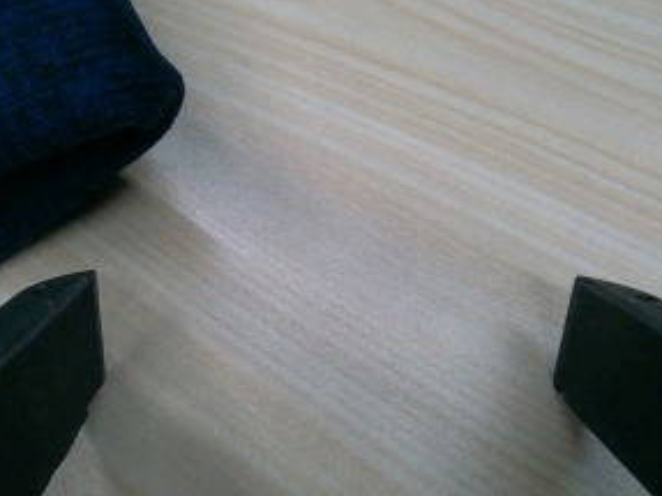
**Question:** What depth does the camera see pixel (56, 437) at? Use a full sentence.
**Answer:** From where the picture was taken, pixel (56, 437) is about 0.063 m away.

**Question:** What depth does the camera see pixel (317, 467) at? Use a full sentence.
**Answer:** From where the picture was taken, pixel (317, 467) is about 0.092 m away.

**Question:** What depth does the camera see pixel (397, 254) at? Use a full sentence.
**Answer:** From where the picture was taken, pixel (397, 254) is about 0.115 m away.

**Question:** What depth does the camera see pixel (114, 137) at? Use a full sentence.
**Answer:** From where the picture was taken, pixel (114, 137) is about 0.112 m away.

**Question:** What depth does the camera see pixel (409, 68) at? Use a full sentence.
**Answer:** From where the picture was taken, pixel (409, 68) is about 0.144 m away.

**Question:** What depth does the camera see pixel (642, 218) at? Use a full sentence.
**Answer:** From where the picture was taken, pixel (642, 218) is about 0.126 m away.

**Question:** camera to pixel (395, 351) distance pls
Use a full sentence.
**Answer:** Seen from the camera, pixel (395, 351) lies at a depth of 0.104 m.

